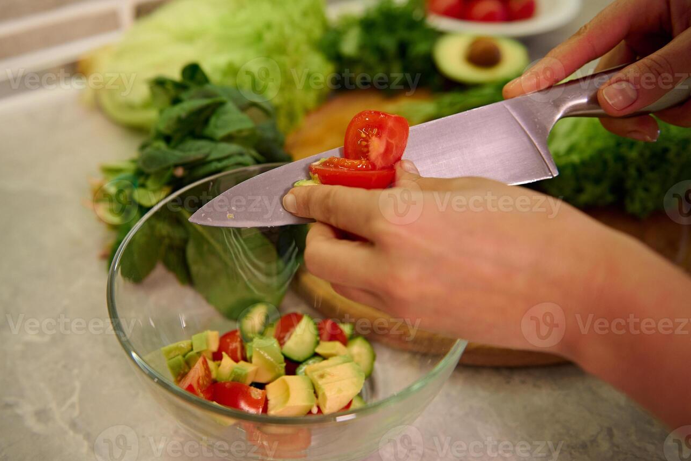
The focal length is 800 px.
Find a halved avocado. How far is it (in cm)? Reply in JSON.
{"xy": [479, 58], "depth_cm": 71.8}
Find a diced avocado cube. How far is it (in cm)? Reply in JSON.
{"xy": [336, 384], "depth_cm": 43.2}
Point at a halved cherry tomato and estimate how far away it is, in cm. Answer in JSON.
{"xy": [352, 176], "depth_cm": 41.1}
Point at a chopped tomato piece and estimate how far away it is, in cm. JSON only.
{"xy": [239, 396], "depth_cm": 43.0}
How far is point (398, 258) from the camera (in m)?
0.353
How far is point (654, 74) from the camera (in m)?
0.444
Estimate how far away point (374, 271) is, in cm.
36.0
